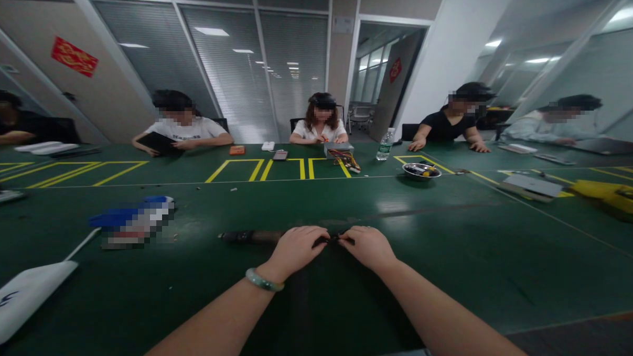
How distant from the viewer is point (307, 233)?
36.4 centimetres

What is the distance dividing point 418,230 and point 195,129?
1592 mm

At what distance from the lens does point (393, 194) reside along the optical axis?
0.617m

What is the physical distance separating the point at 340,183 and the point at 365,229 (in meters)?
0.356

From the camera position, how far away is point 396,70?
2.493 metres

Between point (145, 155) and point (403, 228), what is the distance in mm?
1390

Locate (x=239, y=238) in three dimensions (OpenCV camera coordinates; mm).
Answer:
(-183, 194, 398)

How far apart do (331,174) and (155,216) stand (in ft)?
2.040

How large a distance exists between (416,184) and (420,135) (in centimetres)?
78.3

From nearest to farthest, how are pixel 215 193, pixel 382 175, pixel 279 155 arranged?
pixel 215 193
pixel 382 175
pixel 279 155

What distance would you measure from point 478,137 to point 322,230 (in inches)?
62.23

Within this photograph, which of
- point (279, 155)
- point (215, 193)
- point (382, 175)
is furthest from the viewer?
point (279, 155)

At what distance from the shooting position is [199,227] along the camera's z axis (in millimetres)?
473

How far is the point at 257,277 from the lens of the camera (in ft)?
0.941

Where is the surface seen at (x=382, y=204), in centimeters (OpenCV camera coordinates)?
(23.6, 12.2, 55.9)

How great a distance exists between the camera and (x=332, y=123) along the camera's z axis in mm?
1283

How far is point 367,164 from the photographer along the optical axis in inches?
34.96

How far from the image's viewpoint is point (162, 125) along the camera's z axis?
121.6 cm

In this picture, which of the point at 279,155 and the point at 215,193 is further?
the point at 279,155

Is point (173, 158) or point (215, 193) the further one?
point (173, 158)

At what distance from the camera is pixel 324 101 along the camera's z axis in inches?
43.75

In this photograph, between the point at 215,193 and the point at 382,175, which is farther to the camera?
the point at 382,175

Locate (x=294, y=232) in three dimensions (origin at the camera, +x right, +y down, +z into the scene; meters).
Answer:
(-0.049, 0.166, 0.372)
